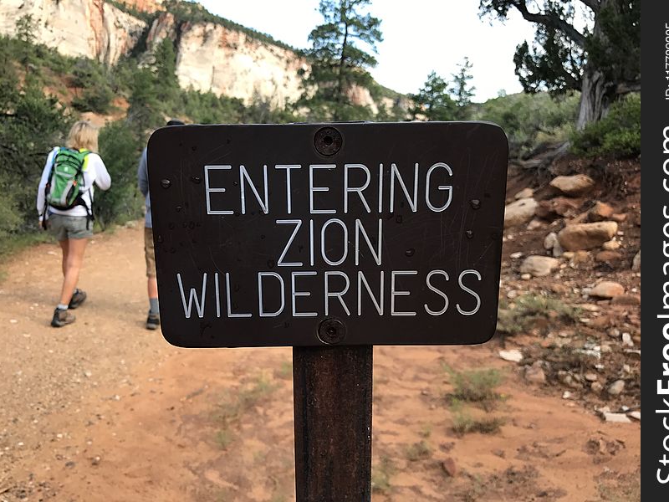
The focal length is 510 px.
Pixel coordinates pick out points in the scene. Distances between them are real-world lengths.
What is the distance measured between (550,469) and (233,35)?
212 ft

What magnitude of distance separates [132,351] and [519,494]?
9.61 feet

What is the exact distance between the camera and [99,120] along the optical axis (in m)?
26.2

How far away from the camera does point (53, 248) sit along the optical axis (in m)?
6.57

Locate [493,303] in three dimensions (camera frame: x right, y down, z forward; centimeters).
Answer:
(34, 11, 109)

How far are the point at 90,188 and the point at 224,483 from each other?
266cm

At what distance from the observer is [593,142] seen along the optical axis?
25.5 feet

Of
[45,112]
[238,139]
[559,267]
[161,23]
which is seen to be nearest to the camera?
[238,139]

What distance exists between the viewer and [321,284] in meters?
1.07

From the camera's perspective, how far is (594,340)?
4090 millimetres

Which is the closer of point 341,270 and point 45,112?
point 341,270

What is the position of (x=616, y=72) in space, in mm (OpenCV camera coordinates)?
(4586, -2902, 8258)

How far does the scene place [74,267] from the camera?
13.6 feet

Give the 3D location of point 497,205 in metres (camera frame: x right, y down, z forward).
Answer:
(0.33, -0.09, 1.05)

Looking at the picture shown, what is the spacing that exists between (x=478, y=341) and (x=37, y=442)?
270cm

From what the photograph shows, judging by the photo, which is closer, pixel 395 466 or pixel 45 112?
pixel 395 466

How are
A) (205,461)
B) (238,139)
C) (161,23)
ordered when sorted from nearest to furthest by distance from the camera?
(238,139) → (205,461) → (161,23)

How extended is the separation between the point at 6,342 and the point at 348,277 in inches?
148

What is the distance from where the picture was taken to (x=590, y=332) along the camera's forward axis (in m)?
4.21

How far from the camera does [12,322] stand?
4.16m

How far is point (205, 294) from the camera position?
3.55ft

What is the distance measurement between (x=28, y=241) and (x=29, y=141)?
4.30 ft

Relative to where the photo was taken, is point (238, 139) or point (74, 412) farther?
point (74, 412)
